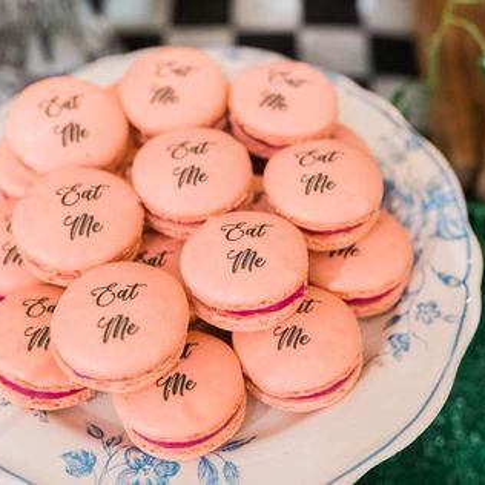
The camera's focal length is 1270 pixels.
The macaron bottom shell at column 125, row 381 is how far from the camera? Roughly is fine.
about 42 cm
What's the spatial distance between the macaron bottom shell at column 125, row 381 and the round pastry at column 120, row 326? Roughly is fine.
about 2 cm
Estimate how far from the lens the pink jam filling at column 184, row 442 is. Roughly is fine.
about 43 cm
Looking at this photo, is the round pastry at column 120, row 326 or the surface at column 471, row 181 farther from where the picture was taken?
the surface at column 471, row 181
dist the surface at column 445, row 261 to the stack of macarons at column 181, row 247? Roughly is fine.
about 10 cm
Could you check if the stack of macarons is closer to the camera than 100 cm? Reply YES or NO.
YES
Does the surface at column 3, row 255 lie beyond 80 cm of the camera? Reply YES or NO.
NO
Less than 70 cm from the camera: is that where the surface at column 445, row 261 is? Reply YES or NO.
YES
